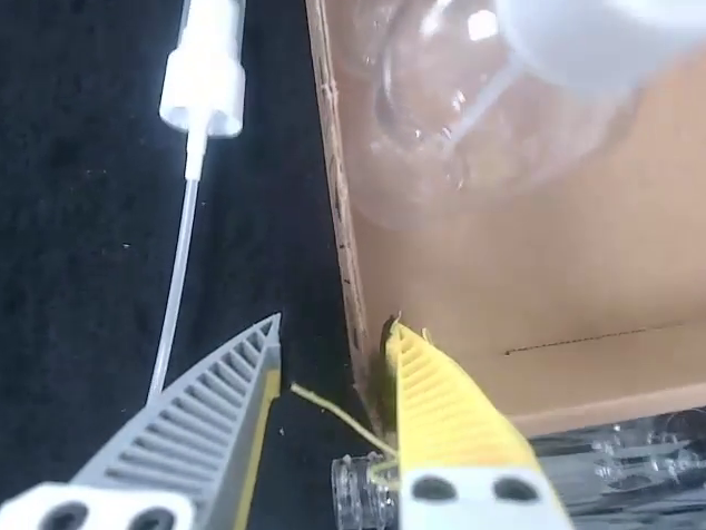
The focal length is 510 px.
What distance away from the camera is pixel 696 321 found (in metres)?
0.172

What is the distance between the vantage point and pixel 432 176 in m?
0.163

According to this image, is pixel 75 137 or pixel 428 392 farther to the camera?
pixel 75 137

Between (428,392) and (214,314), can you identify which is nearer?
(428,392)

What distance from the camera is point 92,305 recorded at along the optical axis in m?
0.155

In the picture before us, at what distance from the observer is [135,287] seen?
0.514 ft

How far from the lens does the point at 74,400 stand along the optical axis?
153 millimetres

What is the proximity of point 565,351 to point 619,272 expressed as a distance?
0.111 ft

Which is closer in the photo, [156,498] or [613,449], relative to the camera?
[156,498]

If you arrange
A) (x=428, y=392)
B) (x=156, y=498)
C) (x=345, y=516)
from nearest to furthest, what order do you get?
1. (x=156, y=498)
2. (x=428, y=392)
3. (x=345, y=516)

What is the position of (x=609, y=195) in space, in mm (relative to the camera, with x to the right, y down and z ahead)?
(84, -23, 169)

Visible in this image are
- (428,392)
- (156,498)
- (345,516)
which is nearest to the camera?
(156,498)

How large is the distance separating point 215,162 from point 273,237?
3.1 cm

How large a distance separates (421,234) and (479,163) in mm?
30

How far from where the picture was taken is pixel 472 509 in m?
0.073

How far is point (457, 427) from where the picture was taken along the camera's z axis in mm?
95

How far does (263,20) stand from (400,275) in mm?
95

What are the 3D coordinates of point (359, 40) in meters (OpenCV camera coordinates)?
(0.002, -0.071, 0.161)

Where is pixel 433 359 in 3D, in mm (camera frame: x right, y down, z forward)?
(18, 22, 117)

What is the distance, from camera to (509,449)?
0.291 feet

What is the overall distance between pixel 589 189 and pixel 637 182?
1.7cm

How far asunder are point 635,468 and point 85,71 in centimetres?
21.7

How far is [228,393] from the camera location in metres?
0.100
